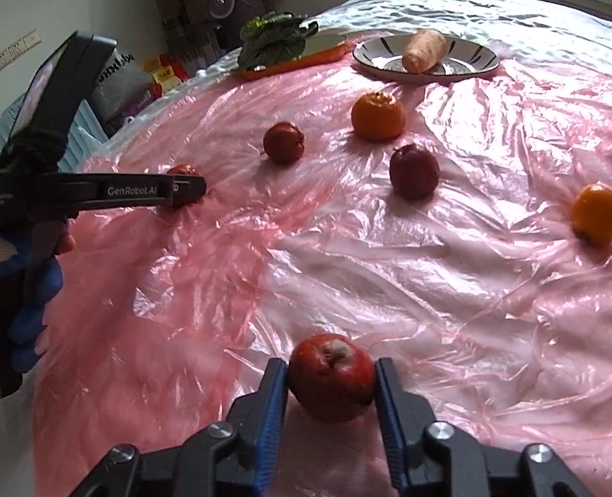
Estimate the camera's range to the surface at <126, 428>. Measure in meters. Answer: 0.13 m
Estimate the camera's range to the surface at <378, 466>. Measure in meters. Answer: 0.10 m
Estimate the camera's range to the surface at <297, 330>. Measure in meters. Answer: 0.15 m
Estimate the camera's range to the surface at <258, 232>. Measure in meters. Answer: 0.20 m
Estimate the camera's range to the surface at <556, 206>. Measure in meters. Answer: 0.17 m
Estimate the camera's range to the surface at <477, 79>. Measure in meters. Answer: 0.30 m
